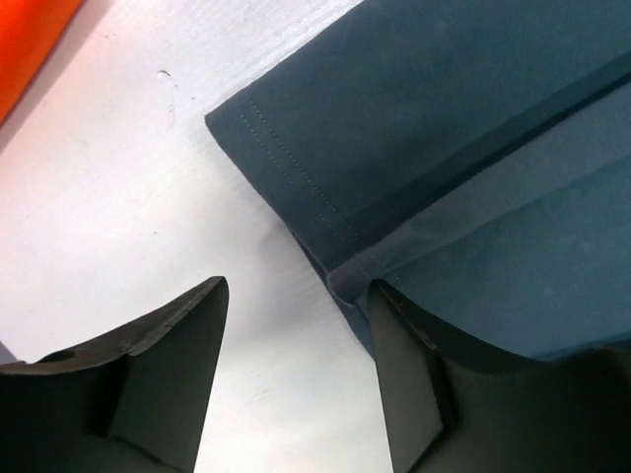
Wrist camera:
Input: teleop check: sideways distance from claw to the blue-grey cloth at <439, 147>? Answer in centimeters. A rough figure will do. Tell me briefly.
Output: Looks like 5 cm to the right.
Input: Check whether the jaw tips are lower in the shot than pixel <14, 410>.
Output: No.
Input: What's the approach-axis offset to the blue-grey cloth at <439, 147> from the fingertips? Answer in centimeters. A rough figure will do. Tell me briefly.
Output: 3 cm.
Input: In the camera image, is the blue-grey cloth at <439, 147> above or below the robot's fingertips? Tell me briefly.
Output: In the camera image, the blue-grey cloth at <439, 147> is above the robot's fingertips.
